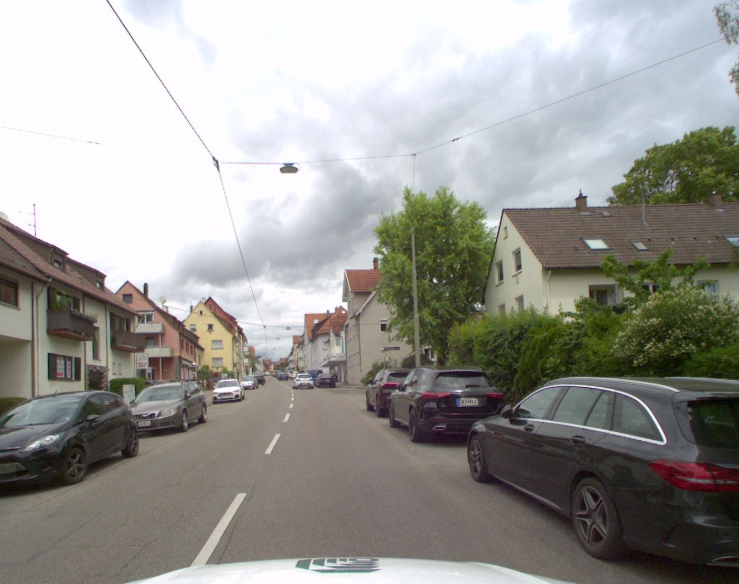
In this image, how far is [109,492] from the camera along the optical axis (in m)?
6.30

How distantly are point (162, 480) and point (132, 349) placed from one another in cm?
2866

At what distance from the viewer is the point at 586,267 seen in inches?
1111

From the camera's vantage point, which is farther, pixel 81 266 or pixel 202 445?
pixel 81 266

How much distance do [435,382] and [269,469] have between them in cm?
441

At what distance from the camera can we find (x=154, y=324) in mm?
58153

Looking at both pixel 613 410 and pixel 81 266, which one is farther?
pixel 81 266

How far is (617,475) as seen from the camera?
3.80m

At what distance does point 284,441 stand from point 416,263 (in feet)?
95.0

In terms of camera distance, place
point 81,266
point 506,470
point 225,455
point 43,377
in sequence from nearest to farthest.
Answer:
point 506,470, point 225,455, point 43,377, point 81,266

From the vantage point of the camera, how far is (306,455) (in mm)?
8493

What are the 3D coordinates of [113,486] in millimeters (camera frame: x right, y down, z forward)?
(-3676, 2722, 6732)

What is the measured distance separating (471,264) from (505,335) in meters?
18.0

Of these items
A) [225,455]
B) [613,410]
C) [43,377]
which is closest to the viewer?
[613,410]

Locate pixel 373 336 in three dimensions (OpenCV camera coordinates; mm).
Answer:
(264, 4526, 51084)

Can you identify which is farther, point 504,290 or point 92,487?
point 504,290

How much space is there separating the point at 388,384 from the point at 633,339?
298 inches

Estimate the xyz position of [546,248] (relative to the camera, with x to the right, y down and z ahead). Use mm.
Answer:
(9583, -2186, 29253)

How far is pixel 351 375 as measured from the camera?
5688 cm

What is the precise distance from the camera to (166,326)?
5846cm

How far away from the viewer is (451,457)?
27.9ft

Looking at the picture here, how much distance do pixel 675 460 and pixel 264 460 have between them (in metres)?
6.08

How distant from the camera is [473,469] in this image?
705 cm
